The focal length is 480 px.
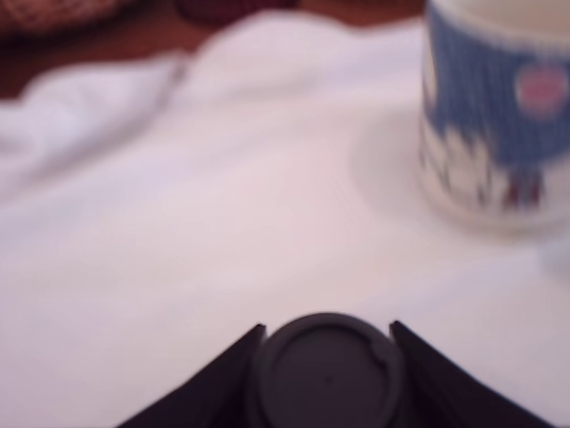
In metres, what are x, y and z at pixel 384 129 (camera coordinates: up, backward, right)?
(0.045, -0.256, 0.053)

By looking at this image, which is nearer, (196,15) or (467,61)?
(467,61)

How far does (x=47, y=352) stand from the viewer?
0.593 ft

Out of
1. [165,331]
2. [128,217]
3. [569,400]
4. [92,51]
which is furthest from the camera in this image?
[92,51]

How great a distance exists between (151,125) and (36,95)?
5.7 cm

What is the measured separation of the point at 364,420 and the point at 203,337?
0.102 metres

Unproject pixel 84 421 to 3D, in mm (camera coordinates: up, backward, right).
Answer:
(-68, -161, -66)

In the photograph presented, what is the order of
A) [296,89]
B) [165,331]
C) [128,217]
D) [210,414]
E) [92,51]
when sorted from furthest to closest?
[92,51] → [296,89] → [128,217] → [165,331] → [210,414]

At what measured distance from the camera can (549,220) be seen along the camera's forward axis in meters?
0.191

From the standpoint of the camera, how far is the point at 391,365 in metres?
0.094

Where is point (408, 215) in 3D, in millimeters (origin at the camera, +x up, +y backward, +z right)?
(0, -212, 55)

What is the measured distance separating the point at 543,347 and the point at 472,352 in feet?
0.081

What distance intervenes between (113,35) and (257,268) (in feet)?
0.839

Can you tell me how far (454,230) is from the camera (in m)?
0.203

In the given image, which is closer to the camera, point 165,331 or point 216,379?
point 216,379

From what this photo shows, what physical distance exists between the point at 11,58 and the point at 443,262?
32.8 cm

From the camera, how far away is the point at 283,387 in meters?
0.094

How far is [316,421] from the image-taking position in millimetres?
89

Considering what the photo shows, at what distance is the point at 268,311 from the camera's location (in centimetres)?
18.4

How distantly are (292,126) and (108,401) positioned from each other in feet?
0.529

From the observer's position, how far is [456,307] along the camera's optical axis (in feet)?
0.584

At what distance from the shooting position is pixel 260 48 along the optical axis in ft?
0.962

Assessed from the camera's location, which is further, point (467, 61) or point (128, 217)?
point (128, 217)
